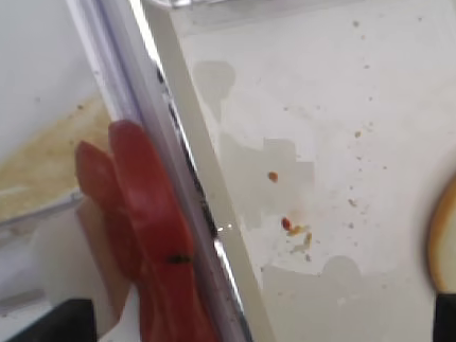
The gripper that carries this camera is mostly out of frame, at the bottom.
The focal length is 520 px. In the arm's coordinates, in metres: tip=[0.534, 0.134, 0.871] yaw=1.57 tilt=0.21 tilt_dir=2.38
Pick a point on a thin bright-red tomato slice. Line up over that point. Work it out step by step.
Thin bright-red tomato slice: at (162, 233)
Spot straight below the gripper: (228, 234)
Offset right in the image ≈ -0.025 m
Offset up in the image ≈ 0.015 m
Image right, in the arm's axes = (cos(yaw), sin(yaw)) = (cos(1.57), sin(1.57)) = (0.001, 1.000)
Image up, in the arm's axes = (-sin(yaw), cos(yaw)) = (-1.000, 0.001)
Move = offset right × image right + offset up × image up = -0.025 × (0.001, 1.000) + 0.015 × (-1.000, 0.001) = (-0.015, -0.025) m
Target = tip + move = (0.534, 0.134) + (-0.015, -0.025) = (0.519, 0.109) m
Distance to move = √((-0.015)² + (-0.025)²) = 0.029 m
Lined up to begin with (within 0.02 m)? 0.029 ≥ 0.02, so no
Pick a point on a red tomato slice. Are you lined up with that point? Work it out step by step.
Red tomato slice: at (94, 166)
Spot straight below the gripper: (228, 234)
Offset right in the image ≈ -0.046 m
Offset up in the image ≈ 0.033 m
Image right, in the arm's axes = (cos(yaw), sin(yaw)) = (cos(1.57), sin(1.57)) = (0.001, 1.000)
Image up, in the arm's axes = (-sin(yaw), cos(yaw)) = (-1.000, 0.001)
Move = offset right × image right + offset up × image up = -0.046 × (0.001, 1.000) + 0.033 × (-1.000, 0.001) = (-0.033, -0.046) m
Target = tip + move = (0.534, 0.134) + (-0.033, -0.046) = (0.501, 0.088) m
Distance to move = √((-0.033)² + (-0.046)²) = 0.057 m
Lined up (within 0.02 m)? 0.057 ≥ 0.02, so no
